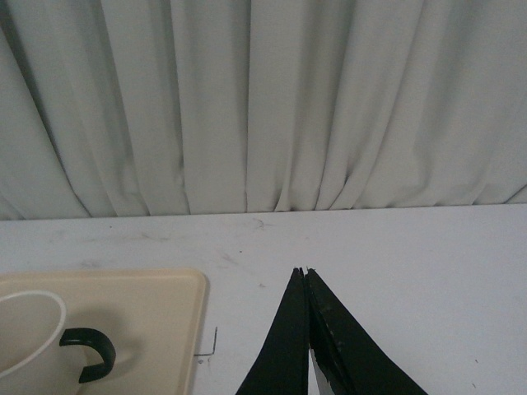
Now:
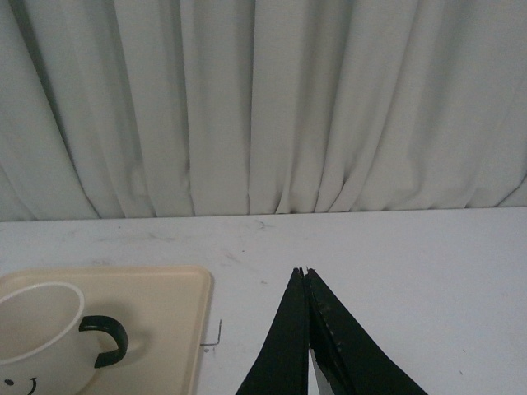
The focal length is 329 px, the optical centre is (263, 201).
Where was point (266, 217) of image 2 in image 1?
[264, 215]
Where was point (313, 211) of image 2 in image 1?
[314, 208]
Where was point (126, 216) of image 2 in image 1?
[118, 214]
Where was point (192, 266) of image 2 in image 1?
[186, 268]
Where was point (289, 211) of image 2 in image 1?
[289, 208]
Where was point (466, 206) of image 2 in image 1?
[474, 203]
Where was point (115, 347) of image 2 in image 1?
[101, 361]
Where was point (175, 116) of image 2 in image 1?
[167, 109]
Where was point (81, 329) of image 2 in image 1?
[61, 344]
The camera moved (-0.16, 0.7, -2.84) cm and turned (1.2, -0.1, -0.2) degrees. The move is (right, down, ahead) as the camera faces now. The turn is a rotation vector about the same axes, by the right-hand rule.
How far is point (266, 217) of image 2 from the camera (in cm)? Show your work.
Match in image 1: (264, 215)
Lens distortion: small
Corrected for the turn = (264, 215) rotated by (-1.2, 0.1, 0.2) degrees = (265, 222)
Parallax in y = 222 − 217 = 5 px, too small to triangulate
Depth ≈ 60.5 cm
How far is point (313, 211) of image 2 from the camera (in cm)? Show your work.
Match in image 1: (314, 208)
Lens distortion: small
Corrected for the turn = (314, 208) rotated by (-1.2, 0.1, 0.2) degrees = (315, 215)
Parallax in y = 215 − 211 = 4 px, too small to triangulate
Depth ≈ 61.5 cm
